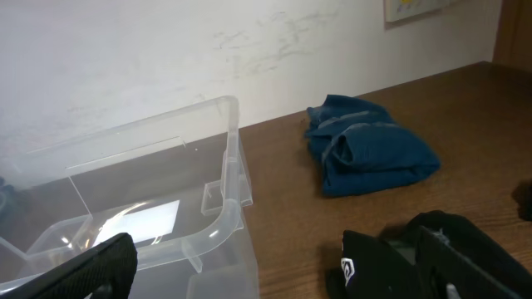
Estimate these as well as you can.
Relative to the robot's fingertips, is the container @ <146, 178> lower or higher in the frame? The container @ <146, 178> is higher in the frame.
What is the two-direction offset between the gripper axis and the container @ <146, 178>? Move 20.0 cm to the left and 16.4 cm down.
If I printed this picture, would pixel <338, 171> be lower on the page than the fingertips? No.
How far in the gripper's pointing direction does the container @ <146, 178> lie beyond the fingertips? That'd be 31.9 cm.
